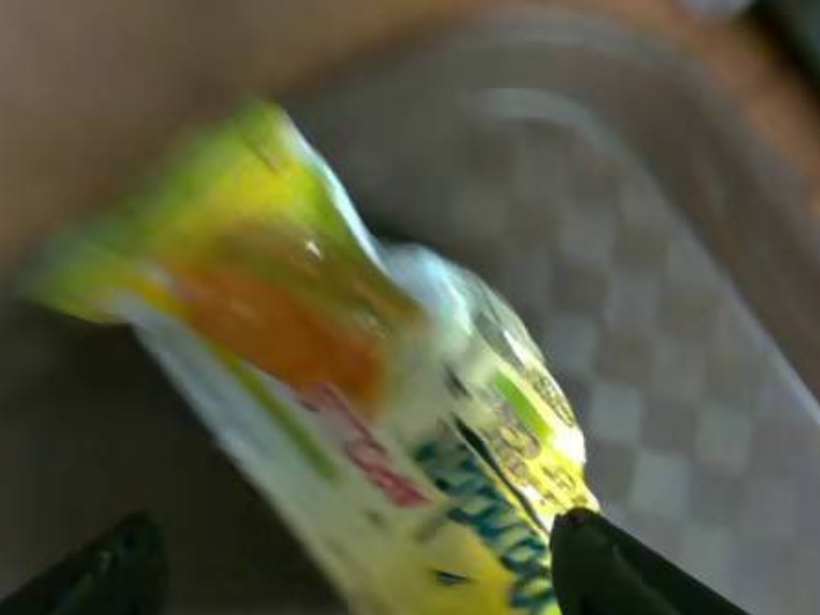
Please give the horizontal and the vertical move that line up the jaws with the yellow-green-orange snack wrapper seen at (351,358). Tell me briefly.
Answer: You'd go 1 mm to the right and 23 mm up.
